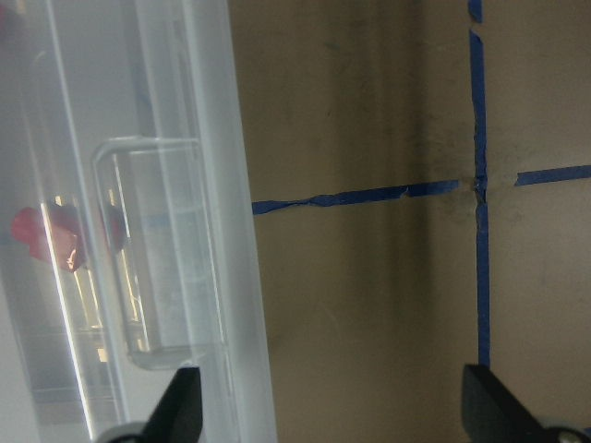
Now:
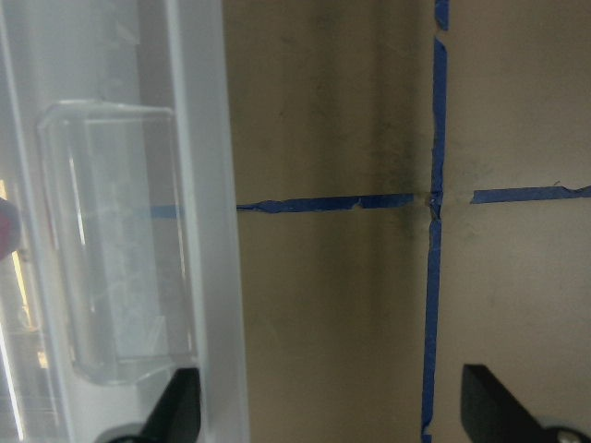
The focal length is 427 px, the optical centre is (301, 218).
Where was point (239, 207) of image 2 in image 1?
[294, 202]
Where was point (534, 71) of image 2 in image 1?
[570, 53]
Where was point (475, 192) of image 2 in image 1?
[518, 174]
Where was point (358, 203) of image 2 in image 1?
[406, 192]
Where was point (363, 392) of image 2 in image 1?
[420, 373]
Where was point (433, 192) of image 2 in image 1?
[477, 177]
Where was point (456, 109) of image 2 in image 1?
[495, 96]
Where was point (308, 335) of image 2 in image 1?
[365, 320]
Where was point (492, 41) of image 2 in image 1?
[526, 29]
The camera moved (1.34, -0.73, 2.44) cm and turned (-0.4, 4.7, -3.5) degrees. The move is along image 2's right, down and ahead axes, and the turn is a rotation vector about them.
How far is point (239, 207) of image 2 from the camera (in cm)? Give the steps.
In image 1: (294, 202)
Lens distortion: small
Without the rotation = (294, 202) rotated by (0.4, -4.7, 3.5) degrees = (260, 197)
Disparity in x = 260 - 239 = 21 px
Pixels from centre = 260 - 301 = -41 px
Depth = (focal length × move right - pixels from centre × move ahead) / disparity = (427 × 1.34 - (-41) × 2.44) / 21 = (572.18 - (-100.04)) / 21 = 672.22 / 21 = 32.0 cm
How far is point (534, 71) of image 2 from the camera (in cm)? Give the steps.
In image 1: (570, 53)
Lens distortion: small
Without the rotation = (570, 53) rotated by (0.4, -4.7, 3.5) degrees = (533, 72)
Disparity in x = 533 - 534 = -1 px, too small to triangulate
Estimated depth ≈ 30.8 cm
